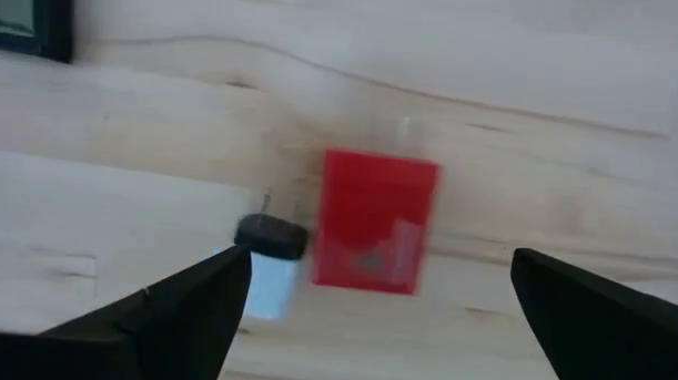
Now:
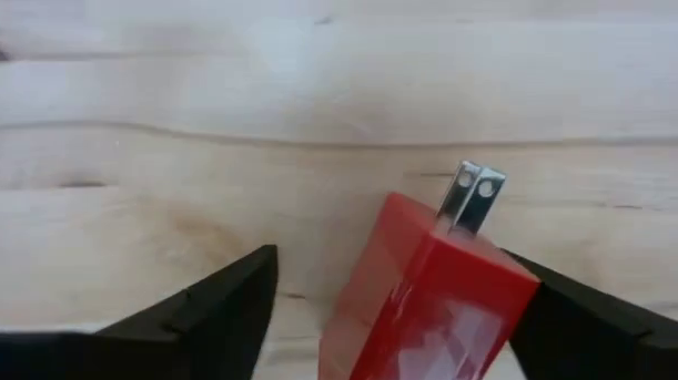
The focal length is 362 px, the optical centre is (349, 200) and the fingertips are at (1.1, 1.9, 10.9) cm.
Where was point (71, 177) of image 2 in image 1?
[235, 79]
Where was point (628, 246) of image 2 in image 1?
[603, 205]
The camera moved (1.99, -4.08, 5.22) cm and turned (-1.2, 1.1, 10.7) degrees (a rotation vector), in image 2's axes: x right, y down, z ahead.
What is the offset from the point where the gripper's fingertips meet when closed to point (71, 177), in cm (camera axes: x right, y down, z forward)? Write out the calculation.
Match in image 1: (235, 79)
Lens distortion: small
Corrected for the turn = (235, 79) rotated by (1.2, -1.1, -10.7) degrees = (205, 94)
Disparity in x = 205 - 71 = 134 px
Pixels from centre = 205 - 349 = -144 px
Depth = (focal length × move right - pixels from centre × move ahead) / disparity = (362 × 1.99 - (-144) × 5.22) / 134 = (720.38 - (-751.68)) / 134 = 1472.06 / 134 = 11.0 cm
Right of the camera ≈ -8.6 cm
Down from the camera ≈ -0.7 cm
Offset = (right, down, depth) - fingertips = (-8.6, -0.7, 11.0) - (1.1, 1.9, 10.9) = (-9.7, -2.6, 0.1) cm
Between the fingers? no
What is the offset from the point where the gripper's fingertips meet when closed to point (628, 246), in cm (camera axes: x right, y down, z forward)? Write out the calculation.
Match in image 1: (603, 205)
Lens distortion: small
Corrected for the turn = (603, 205) rotated by (1.2, -1.1, -10.7) degrees = (589, 151)
Disparity in y = 151 - 246 = -95 px
Pixels from centre = 151 - 200 = -49 px
Depth = (focal length × move down - pixels from centre × move ahead) / disparity = (362 × (-4.08) - (-49) × 5.22) / (-95) = (-1476.96 - (-255.78)) / (-95) = -1221.18 / (-95) = 12.9 cm
Right of the camera ≈ 10.1 cm
Down from the camera ≈ 1.7 cm
Offset = (right, down, depth) - fingertips = (10.1, 1.7, 12.9) - (1.1, 1.9, 10.9) = (9.0, -0.2, 2.0) cm
Between the fingers? no
